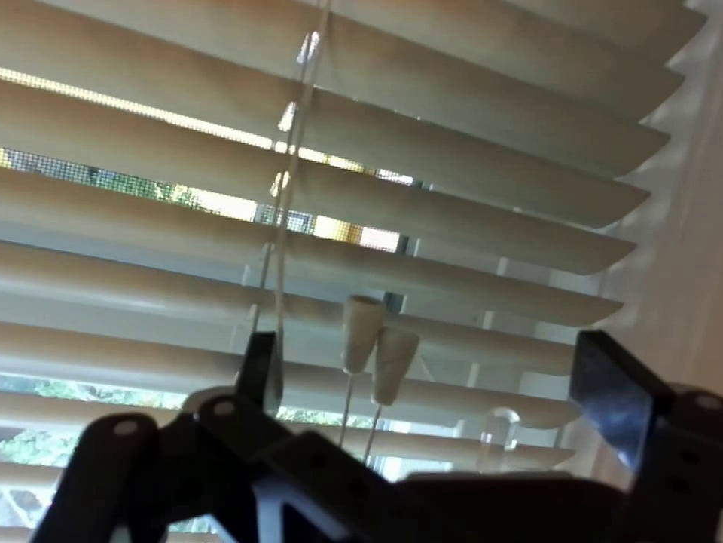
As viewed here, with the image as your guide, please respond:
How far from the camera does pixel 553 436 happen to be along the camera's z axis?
0.702 feet

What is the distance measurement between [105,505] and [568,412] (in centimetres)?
17.1

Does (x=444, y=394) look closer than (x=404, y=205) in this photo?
No

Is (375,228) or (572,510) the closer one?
(572,510)

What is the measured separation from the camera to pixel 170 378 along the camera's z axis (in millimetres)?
163

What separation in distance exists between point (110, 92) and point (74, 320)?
0.065m

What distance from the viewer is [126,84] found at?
0.141m

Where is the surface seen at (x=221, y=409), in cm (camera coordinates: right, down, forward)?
(-2.9, 2.8, 11.1)

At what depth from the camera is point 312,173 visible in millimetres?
161

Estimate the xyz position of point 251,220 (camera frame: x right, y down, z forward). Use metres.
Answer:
(-0.032, -0.015, 0.160)

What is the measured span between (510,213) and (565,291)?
3.8 centimetres

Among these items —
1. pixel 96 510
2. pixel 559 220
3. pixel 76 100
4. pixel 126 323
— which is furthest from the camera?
pixel 559 220

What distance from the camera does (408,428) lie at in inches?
7.94

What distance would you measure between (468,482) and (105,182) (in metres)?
0.119

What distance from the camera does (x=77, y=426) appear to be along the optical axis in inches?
6.21

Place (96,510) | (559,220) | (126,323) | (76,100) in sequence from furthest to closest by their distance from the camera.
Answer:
(559,220)
(126,323)
(76,100)
(96,510)

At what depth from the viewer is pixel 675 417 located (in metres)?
0.115

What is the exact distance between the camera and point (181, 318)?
16.1 centimetres

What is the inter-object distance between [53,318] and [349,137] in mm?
100

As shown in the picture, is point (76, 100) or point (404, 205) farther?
point (404, 205)

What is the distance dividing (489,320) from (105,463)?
0.446 ft

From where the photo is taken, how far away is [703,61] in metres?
0.191

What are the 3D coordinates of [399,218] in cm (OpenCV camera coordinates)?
(1.2, -1.6, 17.3)
